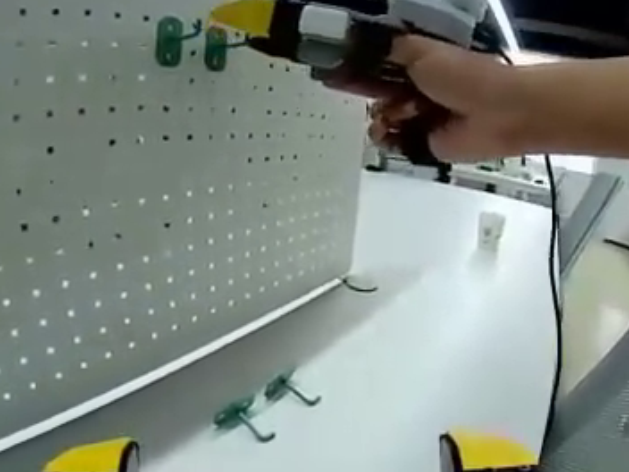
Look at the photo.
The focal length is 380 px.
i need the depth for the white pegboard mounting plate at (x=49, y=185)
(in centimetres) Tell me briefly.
The white pegboard mounting plate at (x=49, y=185) lies at roughly 22.0 centimetres from the camera.
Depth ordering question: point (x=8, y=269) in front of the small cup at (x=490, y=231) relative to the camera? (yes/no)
yes
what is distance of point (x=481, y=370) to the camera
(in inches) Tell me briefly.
From the viewpoint of this photo, point (x=481, y=370) is 15.4 inches away.
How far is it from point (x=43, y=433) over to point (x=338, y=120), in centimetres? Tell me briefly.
The 3D distance between point (x=43, y=433) and point (x=338, y=120) comes to 50.4 centimetres.
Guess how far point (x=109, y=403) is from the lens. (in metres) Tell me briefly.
The range from the camera to point (x=109, y=403) is 0.290 metres.
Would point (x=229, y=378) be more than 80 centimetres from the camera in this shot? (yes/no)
no
